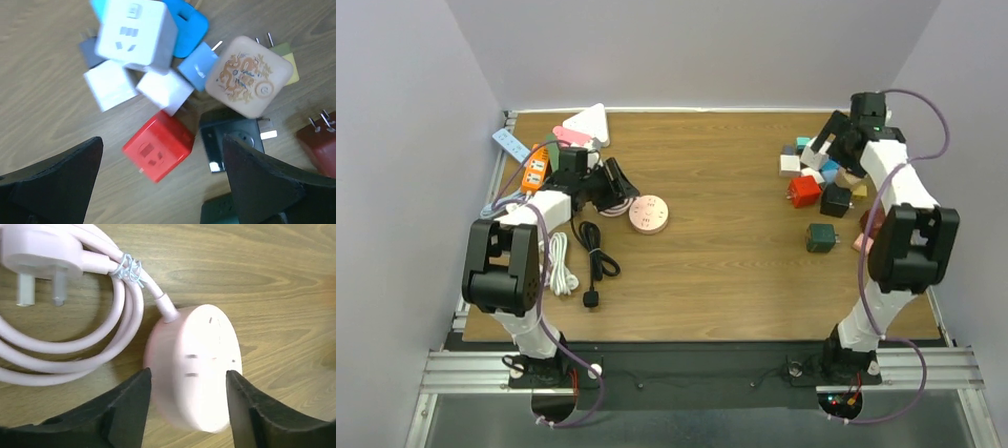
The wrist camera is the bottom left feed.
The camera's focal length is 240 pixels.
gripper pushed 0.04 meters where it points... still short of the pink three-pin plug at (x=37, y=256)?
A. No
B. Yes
A
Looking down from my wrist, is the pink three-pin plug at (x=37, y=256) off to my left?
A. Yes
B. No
A
